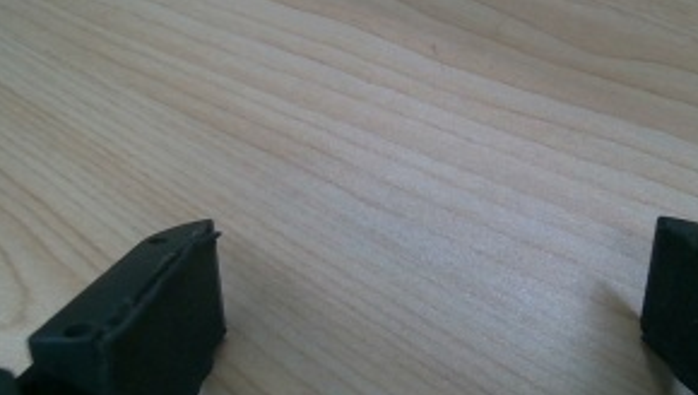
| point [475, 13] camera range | 14.3 centimeters |
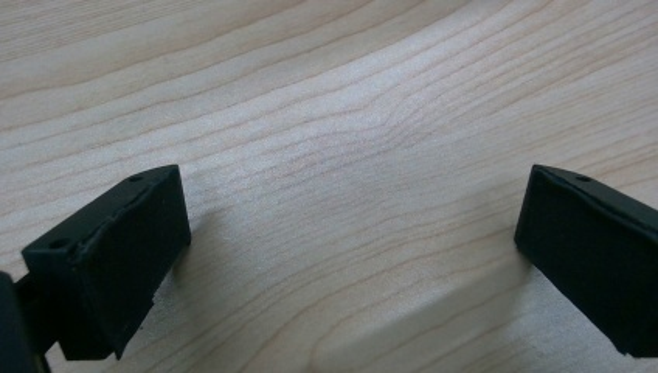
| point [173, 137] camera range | 11.0 centimeters |
